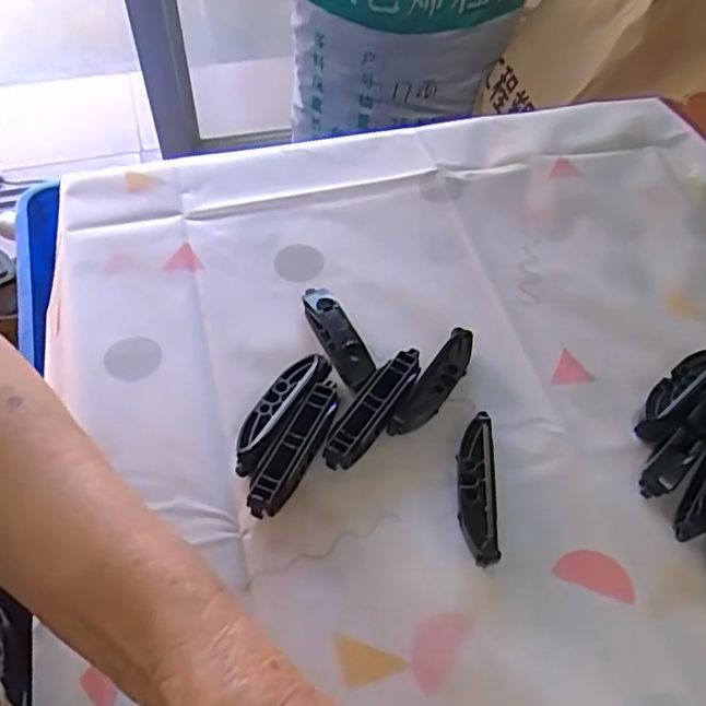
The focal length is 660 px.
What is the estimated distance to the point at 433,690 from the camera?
294 mm

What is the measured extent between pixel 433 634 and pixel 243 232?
275 mm

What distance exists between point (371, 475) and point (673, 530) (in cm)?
15.7

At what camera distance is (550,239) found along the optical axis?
0.45 meters

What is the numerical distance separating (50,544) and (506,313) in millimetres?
285

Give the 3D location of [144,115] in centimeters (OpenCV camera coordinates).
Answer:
(-45.5, -51.9, 144.4)

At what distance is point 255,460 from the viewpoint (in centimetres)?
34.0

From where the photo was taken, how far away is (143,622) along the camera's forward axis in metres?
0.22

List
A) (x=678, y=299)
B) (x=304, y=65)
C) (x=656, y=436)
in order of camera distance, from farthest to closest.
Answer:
1. (x=304, y=65)
2. (x=678, y=299)
3. (x=656, y=436)

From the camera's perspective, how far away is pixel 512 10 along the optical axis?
891mm

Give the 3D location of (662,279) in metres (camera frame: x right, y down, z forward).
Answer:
(0.202, -0.048, 0.431)

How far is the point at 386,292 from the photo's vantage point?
41.5cm

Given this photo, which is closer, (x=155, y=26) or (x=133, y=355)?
(x=133, y=355)

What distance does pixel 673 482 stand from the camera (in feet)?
1.14

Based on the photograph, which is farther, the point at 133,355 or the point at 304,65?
the point at 304,65

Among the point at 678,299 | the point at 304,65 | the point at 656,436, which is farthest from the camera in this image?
the point at 304,65

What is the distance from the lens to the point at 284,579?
0.32 m

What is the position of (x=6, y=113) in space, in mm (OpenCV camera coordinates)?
(-766, -530, 1460)

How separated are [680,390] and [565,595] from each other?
13.5 cm

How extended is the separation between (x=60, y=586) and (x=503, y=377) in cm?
25.4

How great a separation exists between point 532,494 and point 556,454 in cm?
2.9

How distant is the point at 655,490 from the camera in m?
0.35
